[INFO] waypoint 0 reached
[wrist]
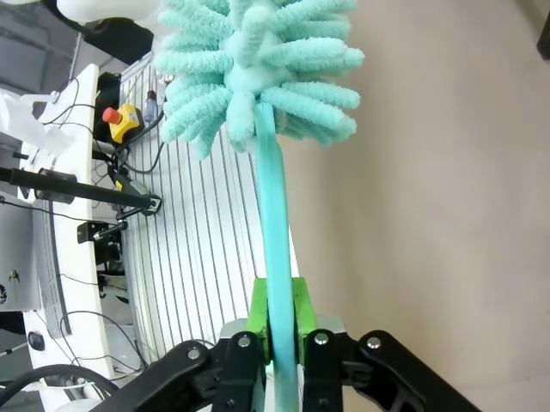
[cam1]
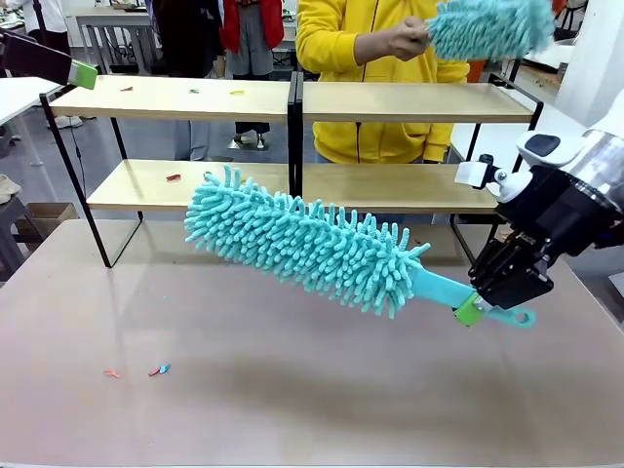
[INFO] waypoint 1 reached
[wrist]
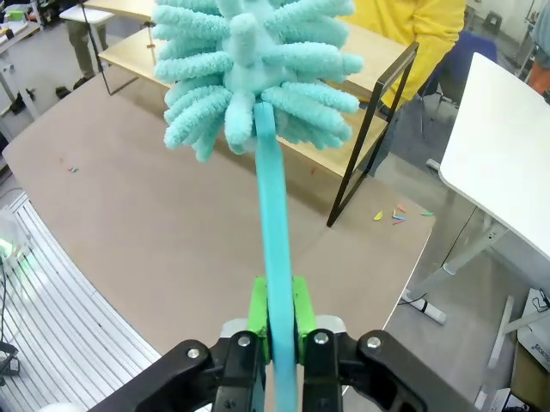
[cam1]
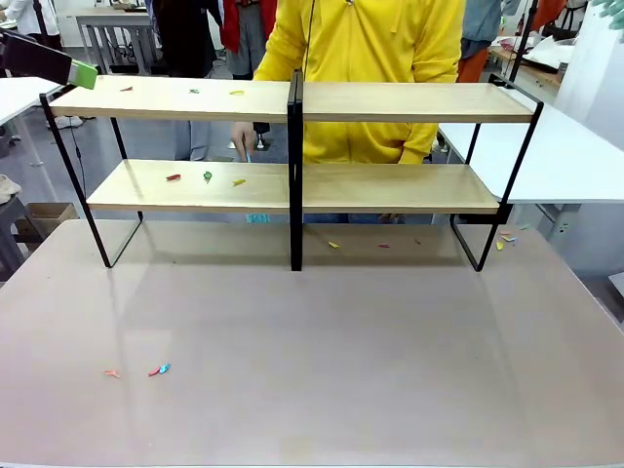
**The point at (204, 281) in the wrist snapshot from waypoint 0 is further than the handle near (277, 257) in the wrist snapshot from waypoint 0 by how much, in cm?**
Taking the handle near (277, 257) in the wrist snapshot from waypoint 0 as the reference, the point at (204, 281) in the wrist snapshot from waypoint 0 is farther away by 50.4 cm.

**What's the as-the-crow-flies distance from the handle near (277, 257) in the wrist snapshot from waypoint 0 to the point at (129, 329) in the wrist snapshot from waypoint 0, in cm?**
Taking depth into account, the handle near (277, 257) in the wrist snapshot from waypoint 0 and the point at (129, 329) in the wrist snapshot from waypoint 0 are 74.3 cm apart.

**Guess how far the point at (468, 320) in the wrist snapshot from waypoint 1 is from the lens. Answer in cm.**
The depth of the point at (468, 320) in the wrist snapshot from waypoint 1 is 141.1 cm.

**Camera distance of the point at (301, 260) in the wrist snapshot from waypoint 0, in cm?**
The point at (301, 260) in the wrist snapshot from waypoint 0 appears at a camera distance of 37.9 cm.

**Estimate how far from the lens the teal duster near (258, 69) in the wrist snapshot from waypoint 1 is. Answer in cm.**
In camera coordinates, the teal duster near (258, 69) in the wrist snapshot from waypoint 1 has a depth of 10.1 cm.

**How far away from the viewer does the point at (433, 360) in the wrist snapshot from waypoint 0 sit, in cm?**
The point at (433, 360) in the wrist snapshot from waypoint 0 has a depth from the camera of 29.4 cm.

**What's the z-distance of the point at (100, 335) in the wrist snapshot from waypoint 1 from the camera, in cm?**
The camera is separated from the point at (100, 335) in the wrist snapshot from waypoint 1 by 62.9 cm.

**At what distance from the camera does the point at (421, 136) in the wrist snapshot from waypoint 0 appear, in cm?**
Seen from the camera, the point at (421, 136) in the wrist snapshot from waypoint 0 lies at a depth of 33.1 cm.

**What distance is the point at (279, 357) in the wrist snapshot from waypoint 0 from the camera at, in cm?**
The distance between the lens and the point at (279, 357) in the wrist snapshot from waypoint 0 is 10.8 cm.

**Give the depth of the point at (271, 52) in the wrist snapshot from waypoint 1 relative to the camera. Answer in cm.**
In camera coordinates, the point at (271, 52) in the wrist snapshot from waypoint 1 has a depth of 9.8 cm.

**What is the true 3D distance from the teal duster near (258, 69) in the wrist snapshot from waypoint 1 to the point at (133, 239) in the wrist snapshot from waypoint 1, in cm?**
From the teal duster near (258, 69) in the wrist snapshot from waypoint 1 to the point at (133, 239) in the wrist snapshot from waypoint 1 it is 60.5 cm.

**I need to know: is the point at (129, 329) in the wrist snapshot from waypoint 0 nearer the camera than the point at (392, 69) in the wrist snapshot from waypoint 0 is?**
no

